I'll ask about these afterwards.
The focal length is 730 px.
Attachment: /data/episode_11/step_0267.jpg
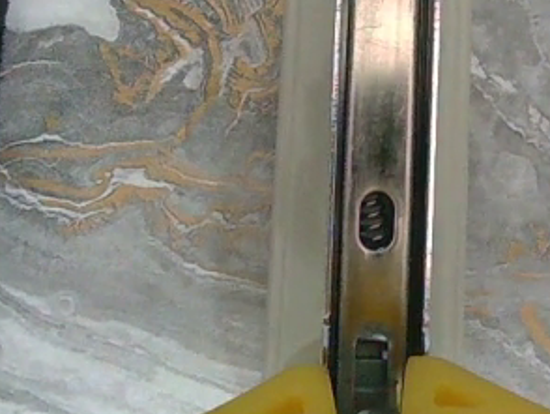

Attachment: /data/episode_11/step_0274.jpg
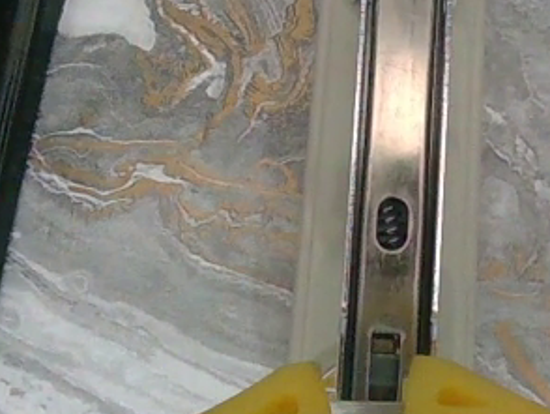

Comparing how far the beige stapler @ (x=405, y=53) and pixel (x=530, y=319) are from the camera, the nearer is the beige stapler @ (x=405, y=53).
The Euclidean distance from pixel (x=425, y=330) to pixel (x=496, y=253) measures 3.7 cm.
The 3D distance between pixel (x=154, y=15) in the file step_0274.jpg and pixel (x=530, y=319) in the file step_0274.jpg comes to 10.1 cm.
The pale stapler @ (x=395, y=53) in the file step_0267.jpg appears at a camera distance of 10.5 cm.
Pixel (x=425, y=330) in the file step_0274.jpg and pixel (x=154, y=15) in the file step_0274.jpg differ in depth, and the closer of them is pixel (x=425, y=330) in the file step_0274.jpg.
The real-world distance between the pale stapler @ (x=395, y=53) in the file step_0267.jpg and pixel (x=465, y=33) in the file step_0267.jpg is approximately 3.1 cm.
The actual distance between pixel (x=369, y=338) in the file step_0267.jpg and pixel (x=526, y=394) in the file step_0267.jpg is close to 4.9 cm.
